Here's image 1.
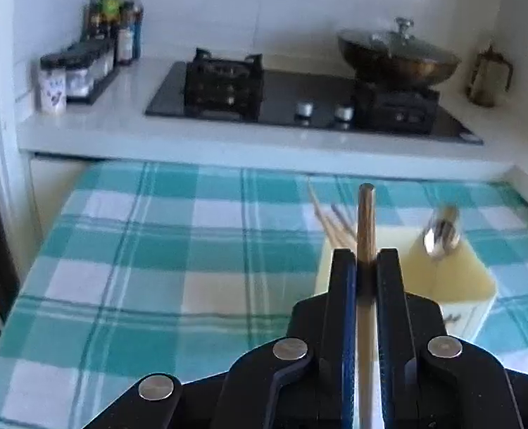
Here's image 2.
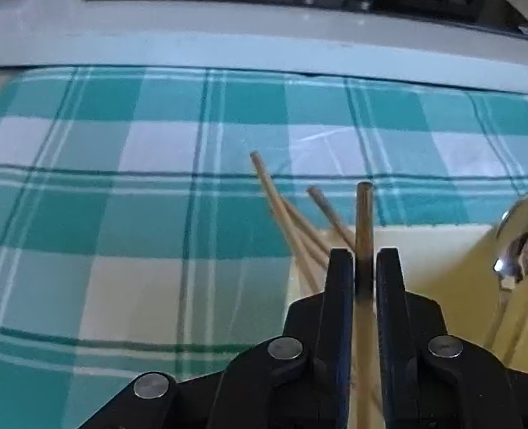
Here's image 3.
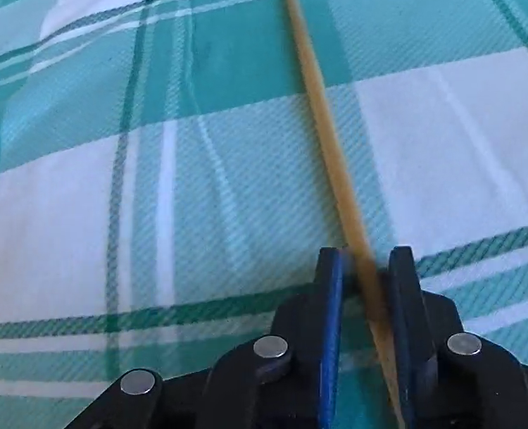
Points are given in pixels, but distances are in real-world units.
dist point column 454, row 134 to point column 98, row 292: 13.6 cm
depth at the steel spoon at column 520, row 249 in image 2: 21.9 cm
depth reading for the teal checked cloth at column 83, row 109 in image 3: 18.9 cm
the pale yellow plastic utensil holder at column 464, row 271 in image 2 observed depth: 23.9 cm
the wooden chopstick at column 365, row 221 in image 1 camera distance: 13.5 cm
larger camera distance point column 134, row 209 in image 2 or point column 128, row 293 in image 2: point column 134, row 209 in image 2
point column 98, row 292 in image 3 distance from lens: 14.5 cm
